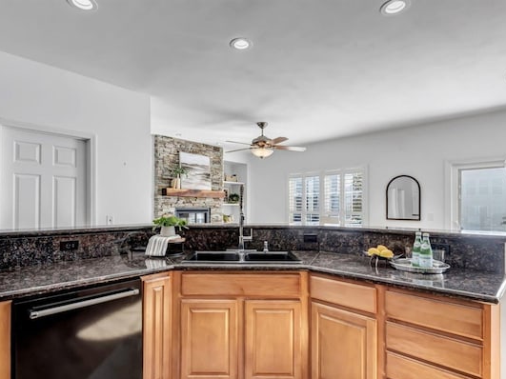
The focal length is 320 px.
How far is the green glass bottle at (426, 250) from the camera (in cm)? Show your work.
Endpoints: (427, 233), (425, 268)
Real size ≈ 21.1 cm
Size in pixels = √((427 - 425)² + (268 - 233)²) = 35 px
Depth = focal length × real size / size in pixels = 320 × 21.1 / 35 = 192.9 cm
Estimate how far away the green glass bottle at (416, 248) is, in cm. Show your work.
Endpoints: (418, 230), (414, 266)
Real size ≈ 22.3 cm
Size in pixels = √((418 - 414)² + (266 - 230)²) = 36 px
Depth = focal length × real size / size in pixels = 320 × 22.3 / 36 = 198.2 cm
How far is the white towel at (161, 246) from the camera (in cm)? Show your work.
Endpoints: (148, 241), (179, 242)
Real size ≈ 24.0 cm
Size in pixels = √((179 - 148)² + (242 - 241)²) = 31 px
Depth = focal length × real size / size in pixels = 320 × 24.0 / 31 = 247.7 cm
